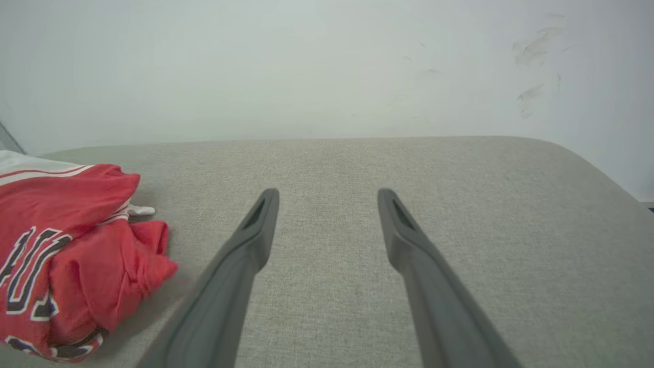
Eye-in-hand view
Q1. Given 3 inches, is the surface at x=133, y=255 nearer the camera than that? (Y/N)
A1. N.

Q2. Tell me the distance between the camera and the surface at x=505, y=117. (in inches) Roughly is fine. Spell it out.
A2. Twenty-one inches.

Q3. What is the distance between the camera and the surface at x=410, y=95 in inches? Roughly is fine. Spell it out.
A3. Twenty-one inches.

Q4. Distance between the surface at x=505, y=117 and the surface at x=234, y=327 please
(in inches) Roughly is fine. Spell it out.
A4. Twenty-six inches.

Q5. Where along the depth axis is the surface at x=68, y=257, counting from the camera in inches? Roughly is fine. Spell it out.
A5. Six inches.

